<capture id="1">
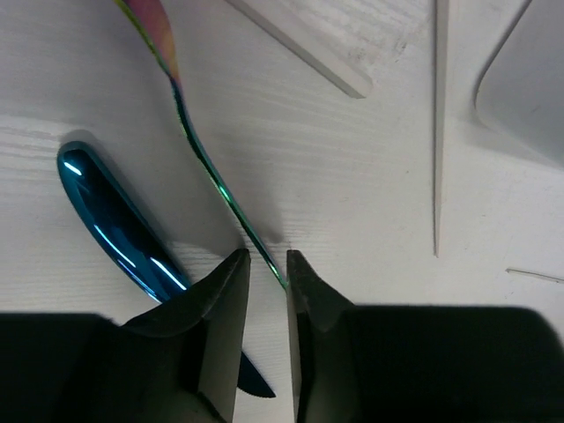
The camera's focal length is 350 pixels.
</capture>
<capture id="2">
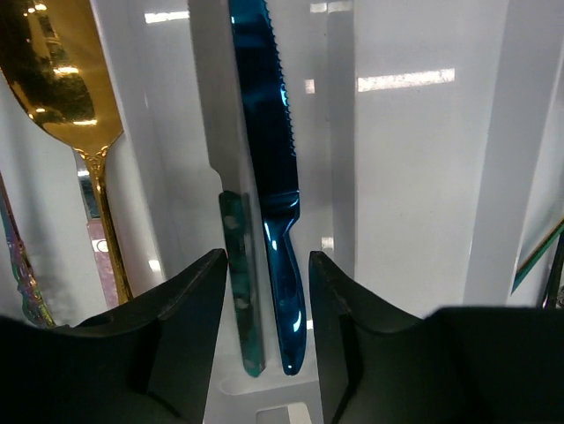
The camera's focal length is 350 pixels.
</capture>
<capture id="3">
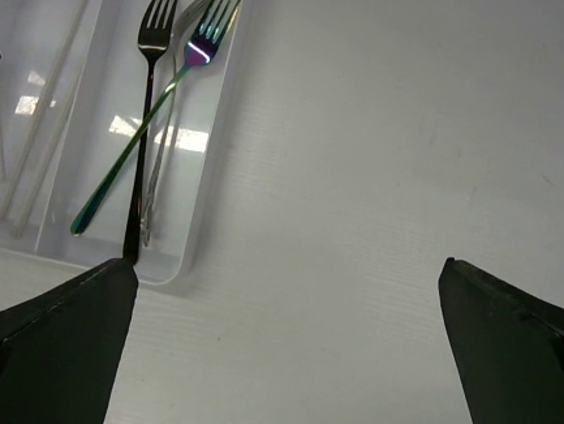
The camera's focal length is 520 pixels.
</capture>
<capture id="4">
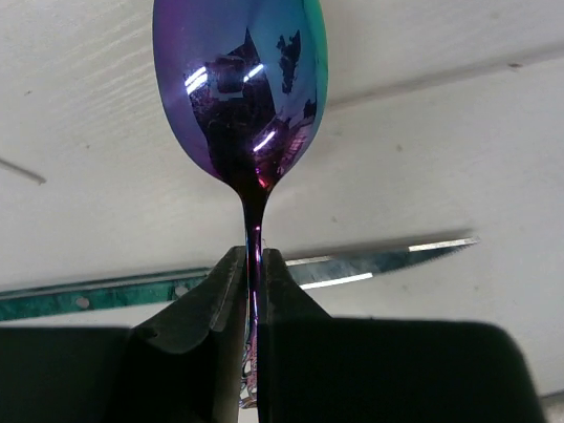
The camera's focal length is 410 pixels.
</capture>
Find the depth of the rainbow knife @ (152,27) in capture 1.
3.4 inches.
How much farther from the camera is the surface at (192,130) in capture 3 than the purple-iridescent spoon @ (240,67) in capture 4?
11.0 inches.
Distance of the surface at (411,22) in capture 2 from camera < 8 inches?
Yes.
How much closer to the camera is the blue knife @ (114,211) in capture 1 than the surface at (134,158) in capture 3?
10.8 inches.
